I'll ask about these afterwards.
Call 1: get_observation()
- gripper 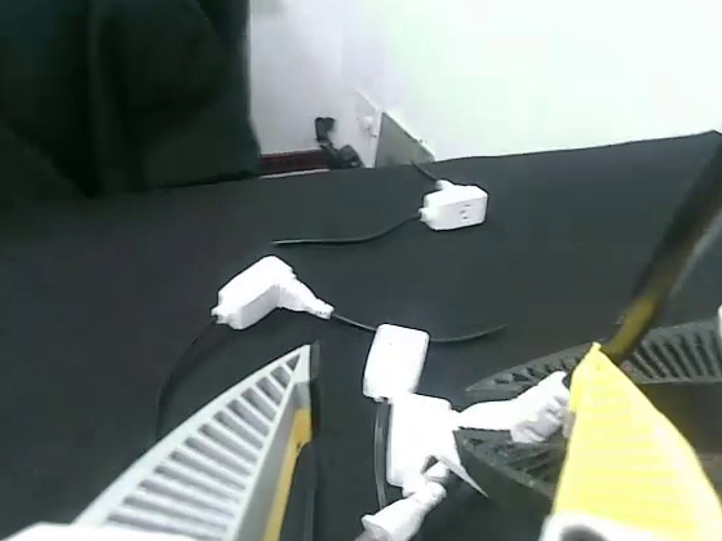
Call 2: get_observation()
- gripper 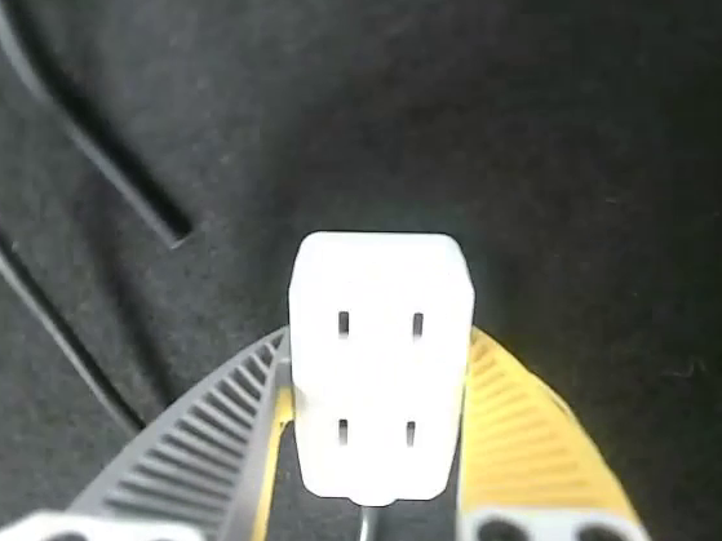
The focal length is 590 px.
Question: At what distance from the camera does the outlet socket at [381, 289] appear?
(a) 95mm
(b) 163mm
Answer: (a) 95mm

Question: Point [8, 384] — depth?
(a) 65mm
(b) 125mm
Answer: (b) 125mm

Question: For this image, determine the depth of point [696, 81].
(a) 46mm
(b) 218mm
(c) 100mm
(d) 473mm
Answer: (c) 100mm

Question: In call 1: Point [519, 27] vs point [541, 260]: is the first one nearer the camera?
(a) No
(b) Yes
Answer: (a) No

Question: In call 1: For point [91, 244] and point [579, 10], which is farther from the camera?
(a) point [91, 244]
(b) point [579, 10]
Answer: (b) point [579, 10]

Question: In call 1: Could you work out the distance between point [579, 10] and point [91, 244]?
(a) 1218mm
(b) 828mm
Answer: (b) 828mm

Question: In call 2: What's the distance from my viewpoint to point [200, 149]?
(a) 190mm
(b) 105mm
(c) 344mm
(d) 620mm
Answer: (b) 105mm

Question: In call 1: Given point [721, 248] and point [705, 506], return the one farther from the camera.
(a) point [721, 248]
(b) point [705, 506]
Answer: (a) point [721, 248]

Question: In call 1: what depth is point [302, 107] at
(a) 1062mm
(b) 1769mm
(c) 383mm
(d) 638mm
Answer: (b) 1769mm

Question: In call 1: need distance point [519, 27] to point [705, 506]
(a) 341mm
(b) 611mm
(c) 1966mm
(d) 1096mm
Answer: (d) 1096mm

